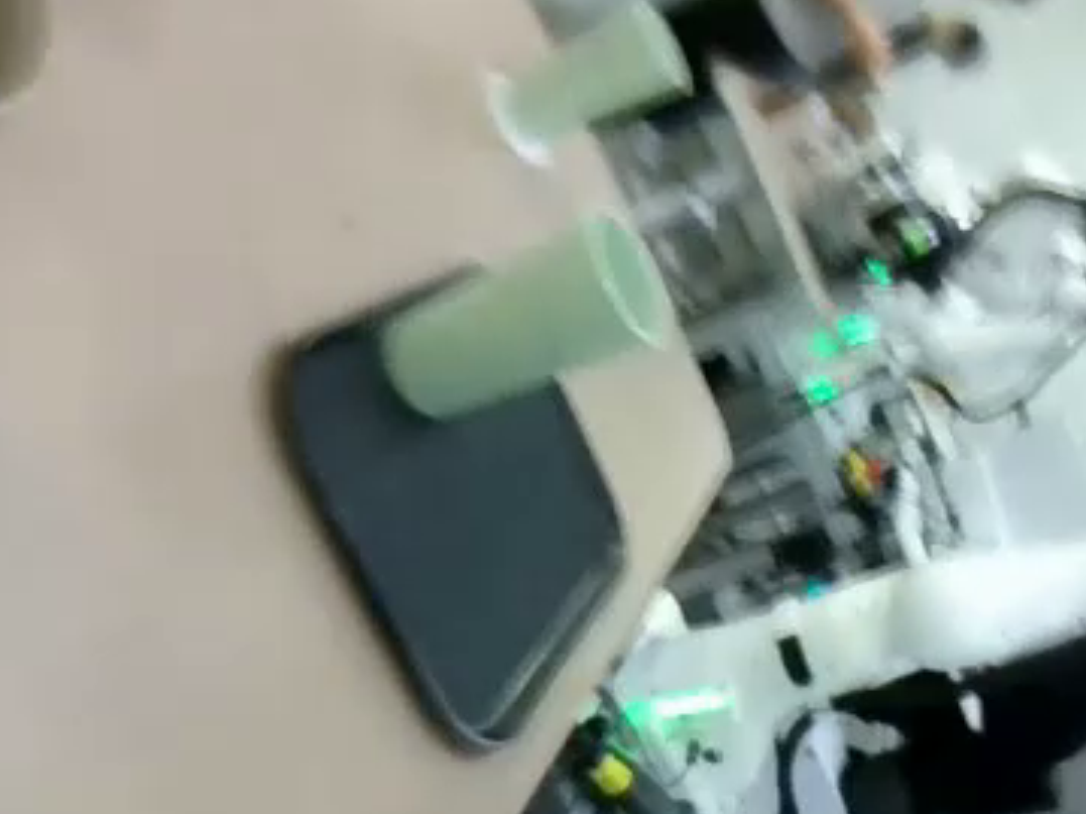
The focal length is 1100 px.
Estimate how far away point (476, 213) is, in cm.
84.1
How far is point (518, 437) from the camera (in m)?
0.786
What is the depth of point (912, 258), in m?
1.096
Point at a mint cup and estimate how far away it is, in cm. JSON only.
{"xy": [579, 301], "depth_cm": 60.3}
